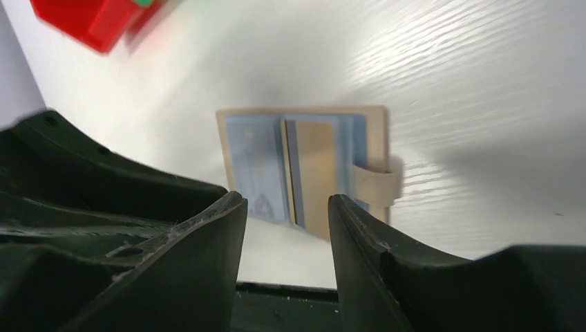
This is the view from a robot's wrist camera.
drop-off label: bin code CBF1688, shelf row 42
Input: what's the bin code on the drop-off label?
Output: CBF1688
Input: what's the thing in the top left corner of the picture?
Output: it's a bright red object with a bit of green by it, only partly in view.
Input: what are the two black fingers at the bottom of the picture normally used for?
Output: they're used for gripping and picking things up.
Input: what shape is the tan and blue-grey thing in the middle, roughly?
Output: roughly rectangular
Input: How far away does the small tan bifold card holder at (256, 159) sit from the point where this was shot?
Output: Approx. 25.7 centimeters.
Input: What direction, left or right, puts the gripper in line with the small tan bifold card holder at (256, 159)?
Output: Left.
